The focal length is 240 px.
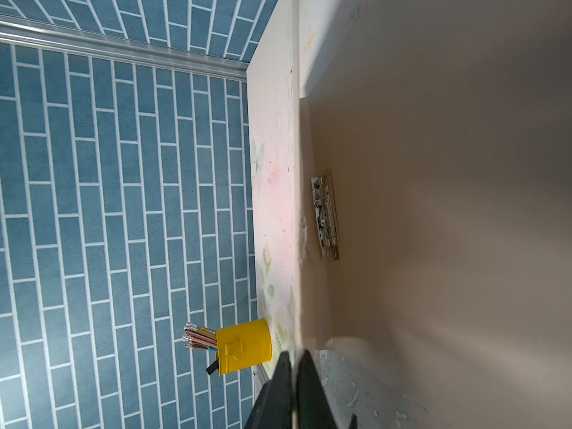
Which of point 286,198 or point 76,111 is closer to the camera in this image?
point 286,198

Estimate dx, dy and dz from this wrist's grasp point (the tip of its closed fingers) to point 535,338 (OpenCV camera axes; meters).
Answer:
(0.123, 0.004, 0.022)

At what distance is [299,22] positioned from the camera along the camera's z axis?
338mm

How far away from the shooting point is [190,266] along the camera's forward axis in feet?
2.062

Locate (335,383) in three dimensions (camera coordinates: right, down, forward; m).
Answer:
(0.063, 0.198, 0.292)

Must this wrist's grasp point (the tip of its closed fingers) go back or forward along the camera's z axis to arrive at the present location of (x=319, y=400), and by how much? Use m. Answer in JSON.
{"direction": "back", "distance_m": 0.026}

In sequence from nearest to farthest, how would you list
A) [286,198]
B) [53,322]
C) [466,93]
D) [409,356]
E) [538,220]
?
[538,220] < [466,93] < [409,356] < [286,198] < [53,322]

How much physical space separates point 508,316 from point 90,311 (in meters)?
0.721

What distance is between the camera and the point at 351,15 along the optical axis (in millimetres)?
239

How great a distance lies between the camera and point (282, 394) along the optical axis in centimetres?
6.9

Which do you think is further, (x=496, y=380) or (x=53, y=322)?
(x=53, y=322)

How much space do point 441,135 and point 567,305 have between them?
104 mm

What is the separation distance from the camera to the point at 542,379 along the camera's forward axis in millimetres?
112

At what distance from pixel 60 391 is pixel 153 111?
62.9 cm

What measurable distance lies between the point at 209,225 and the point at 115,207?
0.694ft

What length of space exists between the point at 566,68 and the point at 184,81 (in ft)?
2.224

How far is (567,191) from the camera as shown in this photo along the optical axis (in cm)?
10.3

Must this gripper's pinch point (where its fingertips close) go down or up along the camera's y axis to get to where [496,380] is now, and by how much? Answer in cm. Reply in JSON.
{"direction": "down", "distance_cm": 3.5}

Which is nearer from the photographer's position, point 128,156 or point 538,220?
point 538,220

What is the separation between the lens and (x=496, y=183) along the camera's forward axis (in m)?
0.128

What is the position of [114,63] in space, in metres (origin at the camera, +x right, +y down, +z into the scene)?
(-0.382, -0.314, 0.558)

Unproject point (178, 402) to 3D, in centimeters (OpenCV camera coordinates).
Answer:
(-28.7, 47.2, 63.3)

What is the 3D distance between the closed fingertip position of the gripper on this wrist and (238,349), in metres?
0.482

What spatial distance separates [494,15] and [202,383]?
32.51 inches

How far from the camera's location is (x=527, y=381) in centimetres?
11.7

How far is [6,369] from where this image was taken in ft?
1.636

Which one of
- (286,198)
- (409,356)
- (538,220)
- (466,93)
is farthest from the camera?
(286,198)
